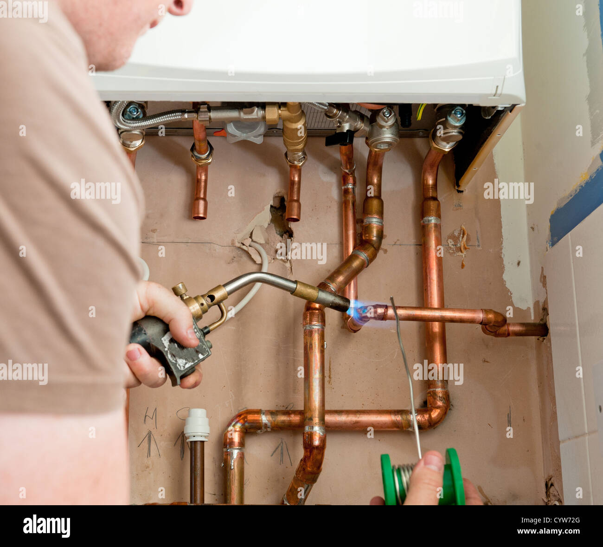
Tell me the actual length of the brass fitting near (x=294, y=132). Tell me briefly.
Taking its longest dimension, the brass fitting near (x=294, y=132) measures about 2.7 inches.
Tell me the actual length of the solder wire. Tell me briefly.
Taking its longest dimension, the solder wire measures about 5.6 inches.
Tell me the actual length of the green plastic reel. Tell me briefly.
Taking its longest dimension, the green plastic reel measures about 2.4 inches.
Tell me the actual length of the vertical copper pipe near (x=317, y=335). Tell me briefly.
Taking its longest dimension, the vertical copper pipe near (x=317, y=335) measures about 15.4 inches.
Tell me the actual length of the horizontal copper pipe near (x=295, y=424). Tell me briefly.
Taking its longest dimension, the horizontal copper pipe near (x=295, y=424) measures about 9.8 inches.
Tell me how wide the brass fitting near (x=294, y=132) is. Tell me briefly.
The breadth of the brass fitting near (x=294, y=132) is about 1.1 inches.
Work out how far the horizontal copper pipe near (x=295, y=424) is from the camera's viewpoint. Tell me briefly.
The camera is separated from the horizontal copper pipe near (x=295, y=424) by 35.5 inches.
